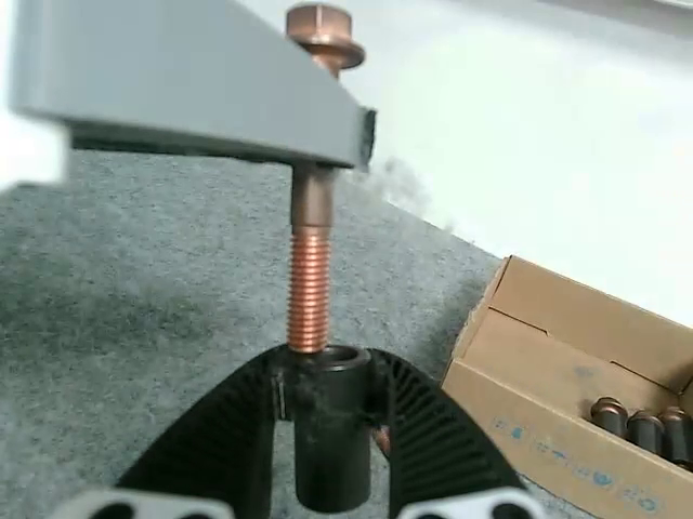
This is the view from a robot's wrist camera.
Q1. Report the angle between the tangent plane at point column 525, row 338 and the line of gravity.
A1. Roughly 89°

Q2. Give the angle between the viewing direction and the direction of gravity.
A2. Roughly 60°

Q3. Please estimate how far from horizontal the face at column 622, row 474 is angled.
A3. Roughly 89°

